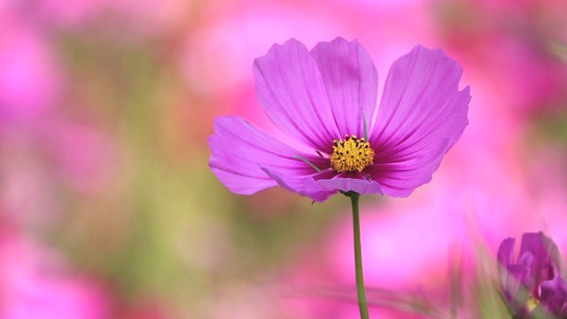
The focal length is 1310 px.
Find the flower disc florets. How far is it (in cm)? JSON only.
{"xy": [351, 154], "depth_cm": 37.5}
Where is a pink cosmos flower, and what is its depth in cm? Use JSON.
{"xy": [343, 122], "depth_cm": 36.2}
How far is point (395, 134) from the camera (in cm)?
35.2
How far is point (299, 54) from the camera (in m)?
0.342
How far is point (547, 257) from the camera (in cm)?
32.8
